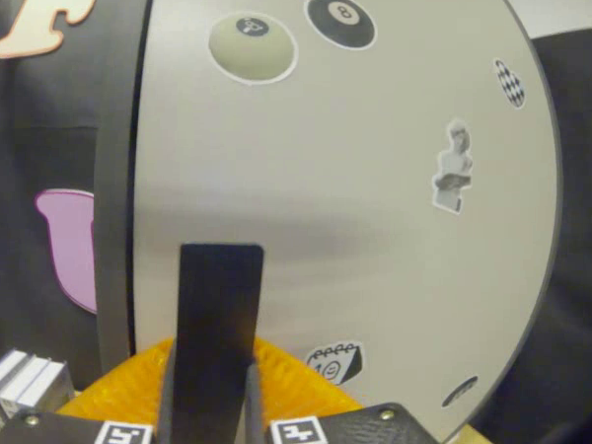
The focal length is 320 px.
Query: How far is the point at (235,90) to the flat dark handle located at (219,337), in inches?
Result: Roughly 4.9 in
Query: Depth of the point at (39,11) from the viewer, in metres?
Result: Roughly 0.409 m
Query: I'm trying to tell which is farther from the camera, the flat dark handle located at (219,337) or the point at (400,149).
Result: The point at (400,149)
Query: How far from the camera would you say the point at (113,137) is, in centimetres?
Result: Roughly 11.7 cm
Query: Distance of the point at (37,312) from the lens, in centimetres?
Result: Roughly 47.7 cm
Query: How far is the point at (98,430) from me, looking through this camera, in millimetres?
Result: Roughly 54 mm
